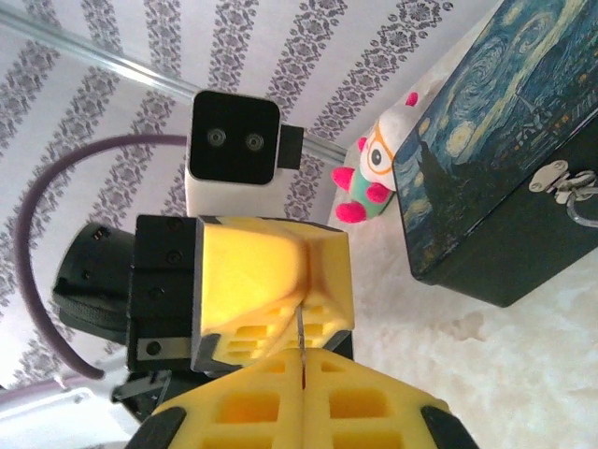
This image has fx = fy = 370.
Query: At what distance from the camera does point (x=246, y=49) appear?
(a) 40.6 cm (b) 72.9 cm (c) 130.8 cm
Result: b
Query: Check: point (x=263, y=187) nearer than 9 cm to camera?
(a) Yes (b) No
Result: b
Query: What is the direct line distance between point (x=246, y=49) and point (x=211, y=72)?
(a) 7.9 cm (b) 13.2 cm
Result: b
